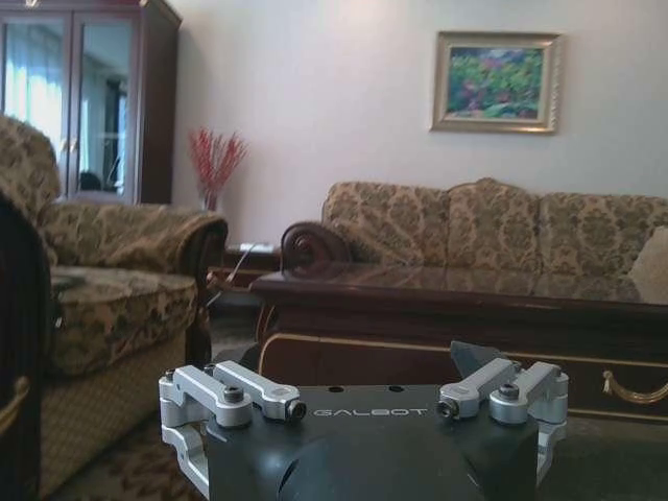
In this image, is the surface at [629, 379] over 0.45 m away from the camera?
yes

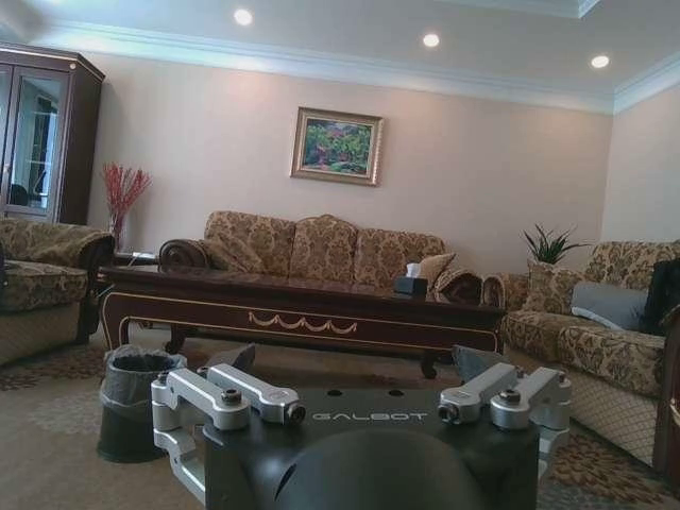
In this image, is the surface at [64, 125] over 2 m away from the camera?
yes

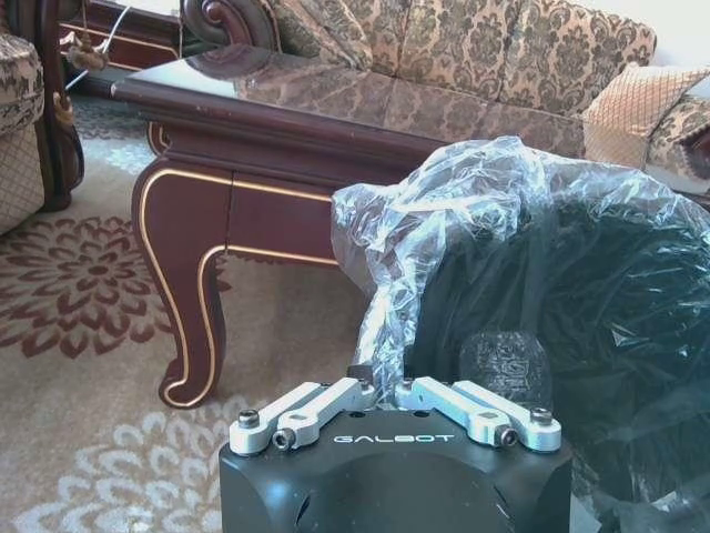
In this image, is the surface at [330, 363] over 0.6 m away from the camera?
yes

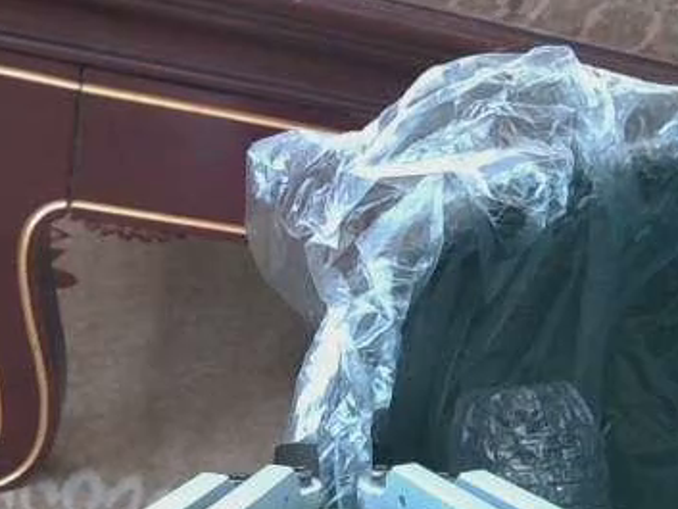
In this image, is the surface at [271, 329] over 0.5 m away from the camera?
yes

